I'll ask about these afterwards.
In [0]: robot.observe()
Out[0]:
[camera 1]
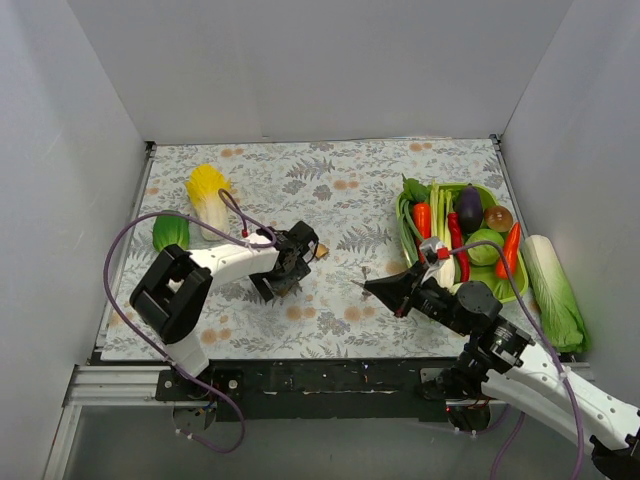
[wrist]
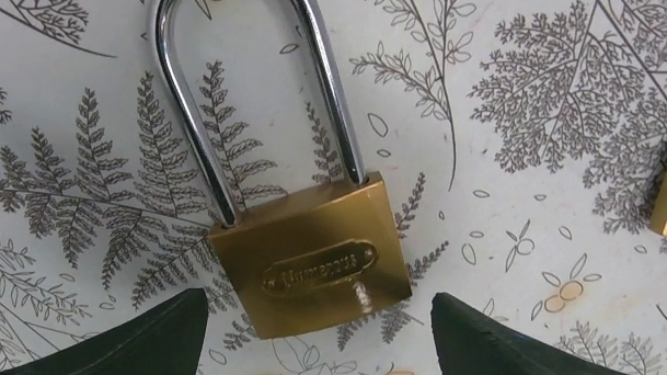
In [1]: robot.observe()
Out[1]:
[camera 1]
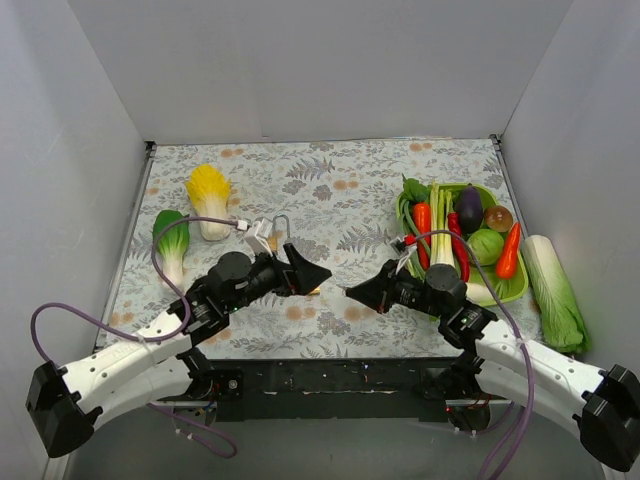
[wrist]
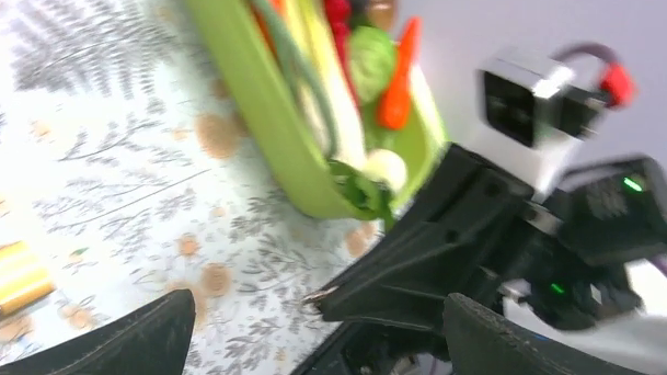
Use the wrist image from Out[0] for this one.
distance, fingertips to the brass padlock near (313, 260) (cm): 2
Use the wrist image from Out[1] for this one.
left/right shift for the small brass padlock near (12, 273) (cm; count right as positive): -19
